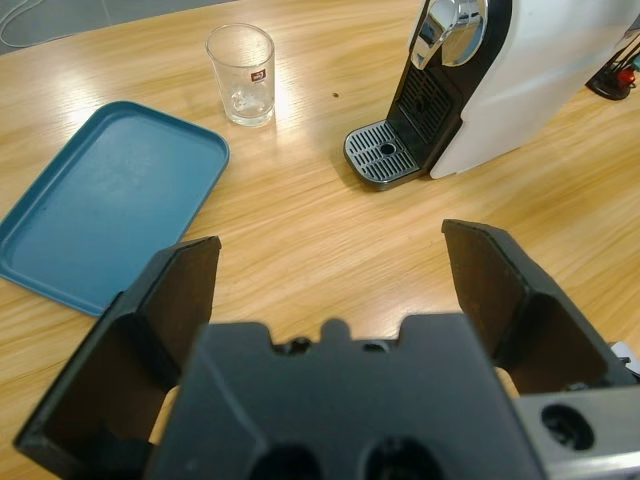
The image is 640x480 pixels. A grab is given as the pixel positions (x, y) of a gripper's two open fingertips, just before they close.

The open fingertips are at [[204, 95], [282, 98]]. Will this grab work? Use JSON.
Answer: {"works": false, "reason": "slips"}

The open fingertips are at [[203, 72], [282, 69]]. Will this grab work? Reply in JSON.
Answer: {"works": true}

